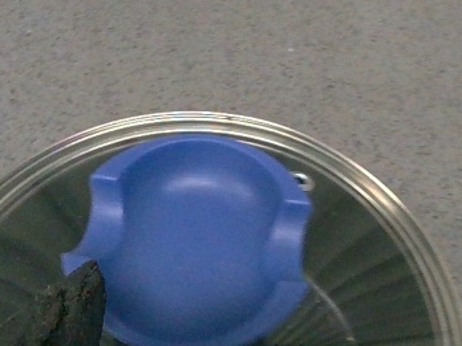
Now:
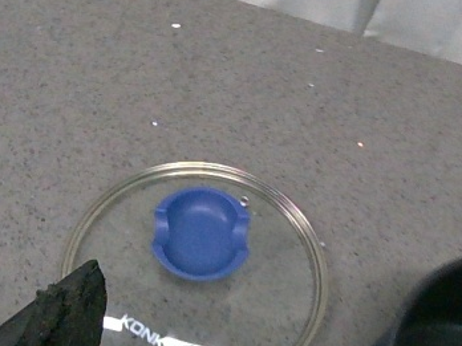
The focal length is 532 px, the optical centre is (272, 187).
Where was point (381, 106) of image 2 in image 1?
[108, 16]
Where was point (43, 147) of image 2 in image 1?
out of view
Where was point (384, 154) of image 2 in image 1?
[105, 66]
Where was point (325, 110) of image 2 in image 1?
[32, 33]
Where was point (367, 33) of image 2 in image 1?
out of view
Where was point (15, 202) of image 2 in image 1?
out of view
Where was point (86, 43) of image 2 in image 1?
out of view
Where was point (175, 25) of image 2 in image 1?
out of view
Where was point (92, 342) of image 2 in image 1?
on the gripper
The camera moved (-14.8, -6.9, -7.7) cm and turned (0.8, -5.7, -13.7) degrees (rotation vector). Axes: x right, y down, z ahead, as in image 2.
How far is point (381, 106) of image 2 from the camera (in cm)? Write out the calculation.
Same point in image 1: (108, 16)
Lens distortion: small
With the camera's turn undone = (108, 16) rotated by (-0.8, 5.7, 13.7) degrees = (207, 1)
Disparity in x = 207 - 381 = -174 px
Pixels from centre = 207 - 272 = -65 px
Depth = (focal length · move right - pixels from centre · move ahead) / disparity = (532 · (-14.8) - (-65) · (-7.7)) / (-174) = (-7873.6 - 500.5) / (-174) = -8374.1 / (-174) = 48.1 cm
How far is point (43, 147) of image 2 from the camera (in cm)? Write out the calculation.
Same point in image 1: out of view, so can't triangulate
Depth by eye ≈ 38.6 cm
